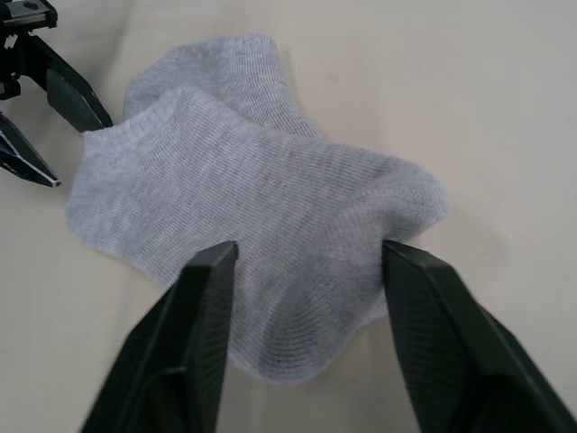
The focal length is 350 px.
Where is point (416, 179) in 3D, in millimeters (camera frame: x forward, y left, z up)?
(92, -33, 9)

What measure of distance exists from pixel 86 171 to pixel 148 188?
4.1cm

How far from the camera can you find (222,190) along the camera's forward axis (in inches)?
4.83

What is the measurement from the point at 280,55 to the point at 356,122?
64 millimetres

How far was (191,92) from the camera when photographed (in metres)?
0.156

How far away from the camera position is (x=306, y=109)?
0.511 feet

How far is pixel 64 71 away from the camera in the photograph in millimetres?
183

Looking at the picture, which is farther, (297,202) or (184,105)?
(184,105)

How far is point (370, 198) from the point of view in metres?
0.091

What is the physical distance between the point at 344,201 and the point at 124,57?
0.669 feet

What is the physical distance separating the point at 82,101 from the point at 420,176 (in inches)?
6.75

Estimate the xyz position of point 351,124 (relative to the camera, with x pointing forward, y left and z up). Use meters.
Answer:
(0.144, -0.026, 0.037)

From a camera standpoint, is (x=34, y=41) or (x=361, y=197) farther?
(x=34, y=41)

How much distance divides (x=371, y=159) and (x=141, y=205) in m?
0.095

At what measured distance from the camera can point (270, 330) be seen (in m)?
0.095

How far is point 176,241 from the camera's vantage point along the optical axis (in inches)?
4.80

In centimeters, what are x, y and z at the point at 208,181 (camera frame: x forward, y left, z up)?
(12.8, 2.9, 1.2)

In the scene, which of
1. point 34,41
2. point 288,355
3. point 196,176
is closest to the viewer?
point 288,355

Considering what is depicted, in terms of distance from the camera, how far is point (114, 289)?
0.450 ft

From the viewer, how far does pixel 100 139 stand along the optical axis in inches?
6.60

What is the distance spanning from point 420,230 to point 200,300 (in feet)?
0.190

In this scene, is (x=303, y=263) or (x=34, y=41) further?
(x=34, y=41)

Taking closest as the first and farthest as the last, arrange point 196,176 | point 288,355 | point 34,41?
point 288,355 → point 196,176 → point 34,41
